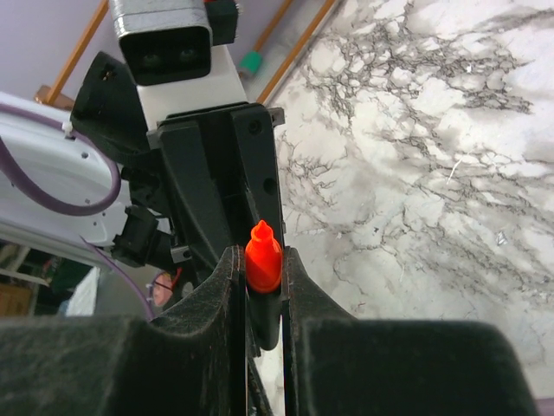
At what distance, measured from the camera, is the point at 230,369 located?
0.082 metres

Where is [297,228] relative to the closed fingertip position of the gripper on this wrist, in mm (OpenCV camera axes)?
(29, 4, 292)

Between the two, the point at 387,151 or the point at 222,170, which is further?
the point at 387,151

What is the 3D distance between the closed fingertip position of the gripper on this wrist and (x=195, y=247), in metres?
0.054

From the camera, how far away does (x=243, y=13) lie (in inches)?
27.25

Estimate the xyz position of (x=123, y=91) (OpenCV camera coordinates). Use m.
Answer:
(-0.114, -0.086, 0.244)

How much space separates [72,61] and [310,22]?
1.386 ft

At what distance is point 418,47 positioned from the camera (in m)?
0.419

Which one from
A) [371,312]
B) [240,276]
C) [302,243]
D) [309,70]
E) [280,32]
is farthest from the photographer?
[280,32]

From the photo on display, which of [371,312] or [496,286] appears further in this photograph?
[371,312]

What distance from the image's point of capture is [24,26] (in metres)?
0.586

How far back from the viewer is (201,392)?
2.38 inches

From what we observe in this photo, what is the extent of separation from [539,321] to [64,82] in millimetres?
717

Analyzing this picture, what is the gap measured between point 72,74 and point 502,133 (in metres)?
0.681

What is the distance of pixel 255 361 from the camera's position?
0.398 metres

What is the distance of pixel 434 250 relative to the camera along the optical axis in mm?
302

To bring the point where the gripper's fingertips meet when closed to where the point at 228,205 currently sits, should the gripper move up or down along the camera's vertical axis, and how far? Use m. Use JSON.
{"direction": "up", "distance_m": 0.022}

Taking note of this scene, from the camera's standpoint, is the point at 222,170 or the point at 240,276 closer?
the point at 240,276

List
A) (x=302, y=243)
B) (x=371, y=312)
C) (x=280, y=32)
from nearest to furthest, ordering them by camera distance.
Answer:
(x=371, y=312) < (x=302, y=243) < (x=280, y=32)

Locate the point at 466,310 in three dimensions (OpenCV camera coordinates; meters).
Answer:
(0.147, 0.079, 0.265)

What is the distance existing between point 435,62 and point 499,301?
277mm

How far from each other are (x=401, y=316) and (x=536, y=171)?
163 millimetres

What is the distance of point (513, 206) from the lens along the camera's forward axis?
10.65 inches

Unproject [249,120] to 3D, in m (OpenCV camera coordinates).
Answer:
(-0.016, -0.047, 0.180)

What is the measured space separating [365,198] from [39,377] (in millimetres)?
373

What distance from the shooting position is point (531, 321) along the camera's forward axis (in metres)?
0.234

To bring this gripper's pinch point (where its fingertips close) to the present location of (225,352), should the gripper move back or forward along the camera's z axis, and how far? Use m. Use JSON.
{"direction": "back", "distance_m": 0.074}
